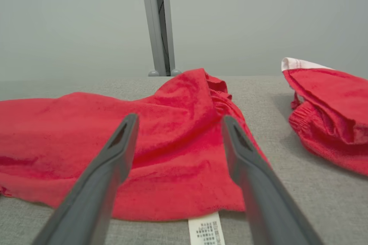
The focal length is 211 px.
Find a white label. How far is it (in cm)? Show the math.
Position in the image: (207, 234)
Endpoints: (190, 240), (222, 233)
Apparent span = √((222 − 190)² + (240 − 233)²) = 33 px
Real span ≈ 2.5 cm
Depth = focal length × real span ÷ apparent span = 211 × 2.5 ÷ 33 = 16.0 cm
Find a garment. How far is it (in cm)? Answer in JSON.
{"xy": [80, 128], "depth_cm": 20.8}
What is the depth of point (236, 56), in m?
0.669
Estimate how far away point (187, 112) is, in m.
0.236
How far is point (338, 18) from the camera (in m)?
0.572
